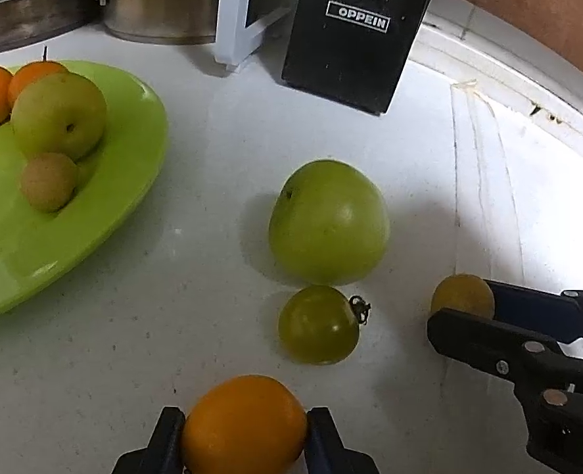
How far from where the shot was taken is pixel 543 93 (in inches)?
14.75

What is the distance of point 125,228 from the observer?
0.556 ft

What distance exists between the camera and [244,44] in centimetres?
27.3

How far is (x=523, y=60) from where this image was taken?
1.222 ft

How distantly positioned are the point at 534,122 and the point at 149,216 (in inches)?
17.03

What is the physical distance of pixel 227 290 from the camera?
0.159m

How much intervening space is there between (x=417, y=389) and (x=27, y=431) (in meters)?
0.147

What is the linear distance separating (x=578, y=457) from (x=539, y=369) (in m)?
0.033

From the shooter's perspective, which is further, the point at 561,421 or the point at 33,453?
the point at 33,453

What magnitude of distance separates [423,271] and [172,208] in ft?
0.406

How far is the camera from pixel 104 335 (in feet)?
0.439

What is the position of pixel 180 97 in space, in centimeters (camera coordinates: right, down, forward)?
(-7.1, -9.6, 25.4)

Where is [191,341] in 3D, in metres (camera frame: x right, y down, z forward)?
(-0.036, 0.038, 0.140)

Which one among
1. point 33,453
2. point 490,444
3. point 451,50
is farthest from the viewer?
point 451,50

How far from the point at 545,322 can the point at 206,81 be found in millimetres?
257

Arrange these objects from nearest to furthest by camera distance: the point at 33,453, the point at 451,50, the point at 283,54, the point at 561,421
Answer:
the point at 561,421, the point at 33,453, the point at 283,54, the point at 451,50

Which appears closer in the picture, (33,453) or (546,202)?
(33,453)

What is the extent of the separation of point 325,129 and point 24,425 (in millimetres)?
232

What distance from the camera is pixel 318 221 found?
13.9 centimetres

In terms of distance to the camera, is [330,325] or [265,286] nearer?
[330,325]

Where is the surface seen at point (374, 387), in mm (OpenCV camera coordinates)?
(33, 56, 144)

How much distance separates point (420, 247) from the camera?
202 millimetres

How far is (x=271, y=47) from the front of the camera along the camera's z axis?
34.2cm
